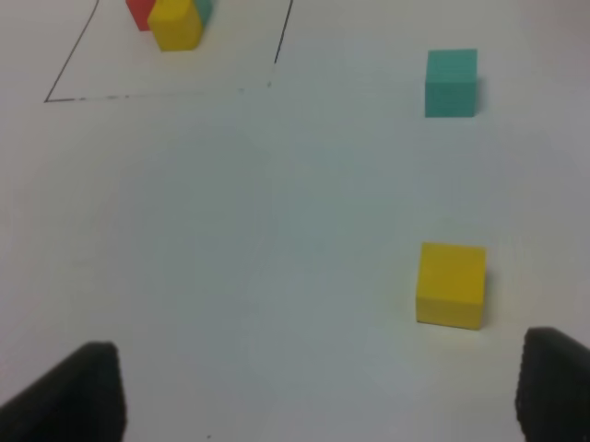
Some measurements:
Is the teal cube at pixel (452,75) at a distance of less than 16 centimetres from the tips of the gripper fingers? True or false?
Answer:
false
How far does the yellow cube at pixel (452,278) lie from the point of view of this shot? Roughly is fine.
Answer:
35 centimetres
Should the hand be moved left or right to match up with the yellow cube at pixel (452,278)?
Answer:
right
